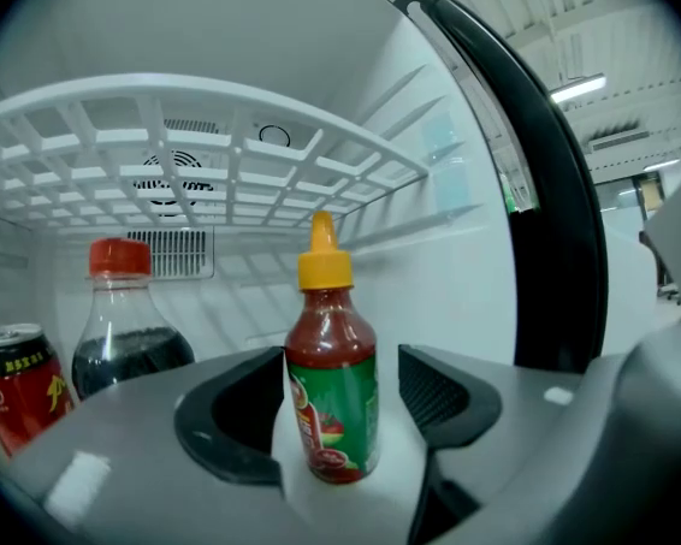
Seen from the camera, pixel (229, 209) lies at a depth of 0.129 m.
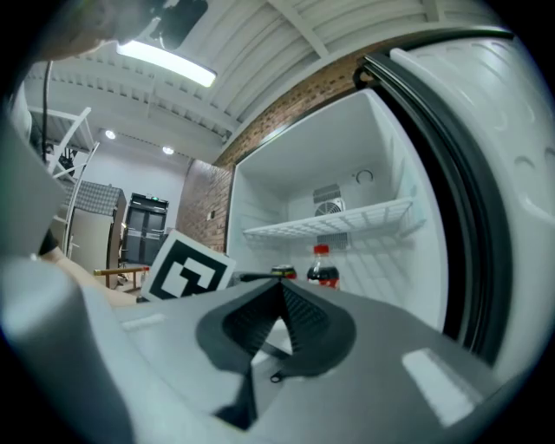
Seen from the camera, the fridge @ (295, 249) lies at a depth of 0.422 m.
